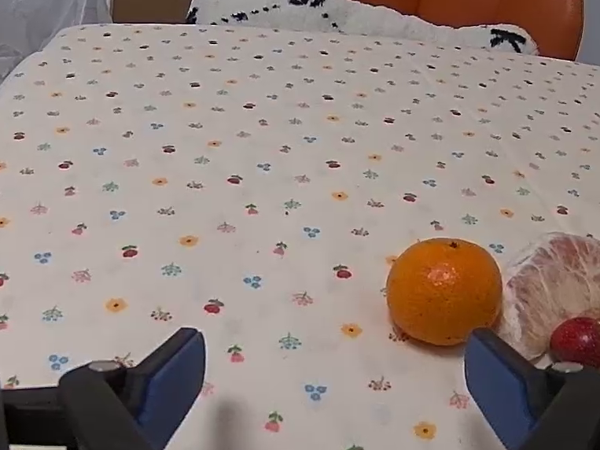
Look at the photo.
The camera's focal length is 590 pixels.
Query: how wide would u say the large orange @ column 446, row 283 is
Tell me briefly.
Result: Close to 4.3 centimetres.
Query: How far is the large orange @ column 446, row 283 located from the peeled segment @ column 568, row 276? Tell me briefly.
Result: That's roughly 7.1 centimetres.
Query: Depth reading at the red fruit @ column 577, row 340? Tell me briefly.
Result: 20.1 centimetres from the camera.
